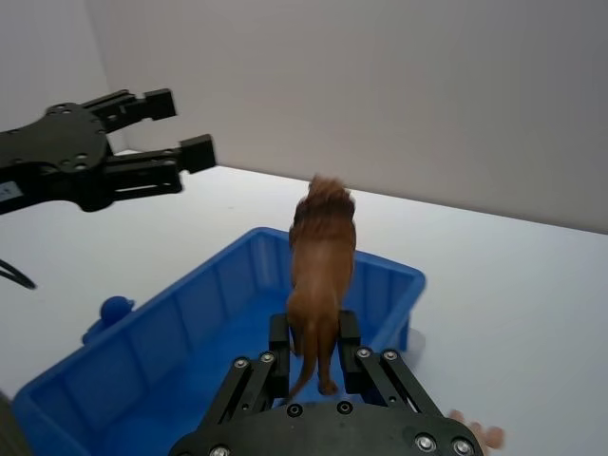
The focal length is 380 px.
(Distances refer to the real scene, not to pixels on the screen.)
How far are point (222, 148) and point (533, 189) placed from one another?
20.64 inches

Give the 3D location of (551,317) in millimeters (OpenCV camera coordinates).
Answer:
(231, 83, 343)

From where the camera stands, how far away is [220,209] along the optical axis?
0.58 metres

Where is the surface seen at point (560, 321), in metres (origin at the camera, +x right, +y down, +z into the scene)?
(0.235, 0.085, 0.338)

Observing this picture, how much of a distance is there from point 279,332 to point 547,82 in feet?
1.46

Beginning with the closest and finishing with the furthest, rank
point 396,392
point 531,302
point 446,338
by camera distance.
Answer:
1. point 396,392
2. point 446,338
3. point 531,302

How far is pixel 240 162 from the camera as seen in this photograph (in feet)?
2.35

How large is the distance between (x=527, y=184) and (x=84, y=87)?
80.5 cm

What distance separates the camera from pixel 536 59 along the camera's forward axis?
417 mm

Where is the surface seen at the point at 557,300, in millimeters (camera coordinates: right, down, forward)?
(249, 70, 361)

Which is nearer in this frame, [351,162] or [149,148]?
[351,162]

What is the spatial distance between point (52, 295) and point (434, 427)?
18.04 inches

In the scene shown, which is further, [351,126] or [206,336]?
[351,126]

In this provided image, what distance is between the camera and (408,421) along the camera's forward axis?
0.343 feet

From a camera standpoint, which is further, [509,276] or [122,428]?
[509,276]

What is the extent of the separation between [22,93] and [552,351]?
849 millimetres

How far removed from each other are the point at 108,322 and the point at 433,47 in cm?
47.8

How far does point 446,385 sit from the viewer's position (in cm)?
28.9

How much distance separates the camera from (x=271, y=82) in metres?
0.60

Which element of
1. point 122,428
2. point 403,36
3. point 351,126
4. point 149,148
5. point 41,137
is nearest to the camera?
point 41,137

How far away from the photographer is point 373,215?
53.1cm

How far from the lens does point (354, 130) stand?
1.874ft

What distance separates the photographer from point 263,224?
529 mm
